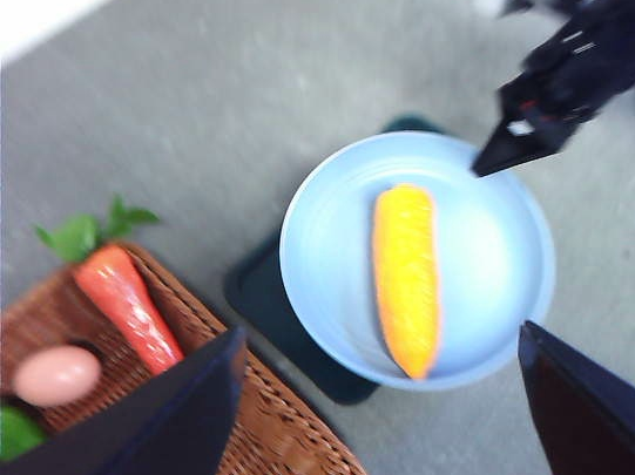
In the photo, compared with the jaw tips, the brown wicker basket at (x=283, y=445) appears lower.
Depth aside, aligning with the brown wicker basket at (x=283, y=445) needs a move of 2.9 inches left and 8.6 inches down.
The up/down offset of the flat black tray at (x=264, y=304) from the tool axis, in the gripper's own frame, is 6.6 inches down.
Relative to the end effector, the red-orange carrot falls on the left.
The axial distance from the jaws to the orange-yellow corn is 9.7 inches.
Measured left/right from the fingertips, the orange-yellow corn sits 0.6 inches right.
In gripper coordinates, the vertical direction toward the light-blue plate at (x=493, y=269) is down.
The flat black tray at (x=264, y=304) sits 14.2 inches from the gripper's fingertips.
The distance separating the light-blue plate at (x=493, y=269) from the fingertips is 13.4 inches.
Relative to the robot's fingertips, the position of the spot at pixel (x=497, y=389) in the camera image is lower.
